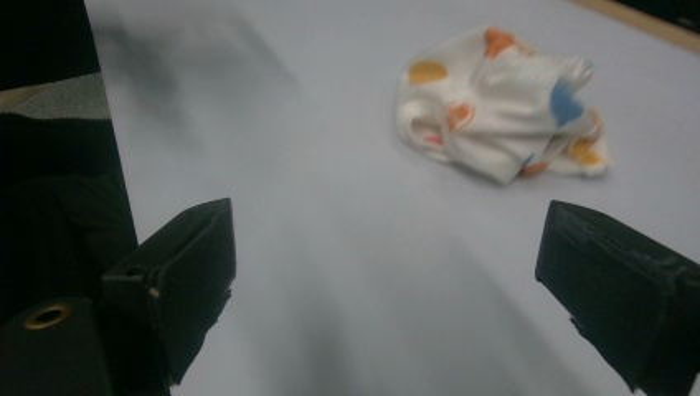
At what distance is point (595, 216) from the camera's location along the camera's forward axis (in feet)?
0.261

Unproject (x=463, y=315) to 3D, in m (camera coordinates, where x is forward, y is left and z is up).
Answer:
(0.178, -0.057, -0.059)

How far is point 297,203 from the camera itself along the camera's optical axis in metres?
0.224

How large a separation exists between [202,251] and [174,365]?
21 mm

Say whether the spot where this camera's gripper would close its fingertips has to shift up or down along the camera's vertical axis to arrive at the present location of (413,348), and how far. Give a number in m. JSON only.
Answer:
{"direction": "down", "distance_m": 0.065}

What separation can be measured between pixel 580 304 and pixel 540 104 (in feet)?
0.495

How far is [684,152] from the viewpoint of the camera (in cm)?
25.3

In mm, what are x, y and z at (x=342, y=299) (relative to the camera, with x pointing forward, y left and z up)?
(184, 4, -52)

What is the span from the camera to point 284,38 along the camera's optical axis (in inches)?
14.20

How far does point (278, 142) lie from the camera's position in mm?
261

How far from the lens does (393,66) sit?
32.7cm

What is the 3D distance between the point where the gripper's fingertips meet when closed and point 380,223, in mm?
103

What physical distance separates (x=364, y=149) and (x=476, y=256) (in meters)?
0.107

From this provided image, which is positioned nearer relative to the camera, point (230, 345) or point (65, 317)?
point (65, 317)

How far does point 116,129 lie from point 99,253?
98 mm

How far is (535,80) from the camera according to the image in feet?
0.650

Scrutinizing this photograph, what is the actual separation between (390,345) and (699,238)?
19.3cm

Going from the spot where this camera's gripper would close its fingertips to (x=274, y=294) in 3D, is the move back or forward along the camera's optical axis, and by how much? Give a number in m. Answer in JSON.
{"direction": "forward", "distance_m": 0.074}

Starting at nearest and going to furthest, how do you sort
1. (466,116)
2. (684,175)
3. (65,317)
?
(65,317) → (466,116) → (684,175)

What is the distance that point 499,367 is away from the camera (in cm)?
16.3

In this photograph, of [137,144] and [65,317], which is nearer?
[65,317]

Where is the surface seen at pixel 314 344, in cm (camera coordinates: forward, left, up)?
(17.0, 1.7, -7.0)

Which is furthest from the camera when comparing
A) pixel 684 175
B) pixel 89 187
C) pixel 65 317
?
pixel 89 187

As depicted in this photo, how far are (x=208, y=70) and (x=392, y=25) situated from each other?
0.193 metres

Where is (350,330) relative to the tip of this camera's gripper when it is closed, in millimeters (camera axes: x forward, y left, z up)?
(62, 8, -58)

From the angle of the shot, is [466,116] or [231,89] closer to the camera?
[466,116]

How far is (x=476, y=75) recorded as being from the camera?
0.233 m
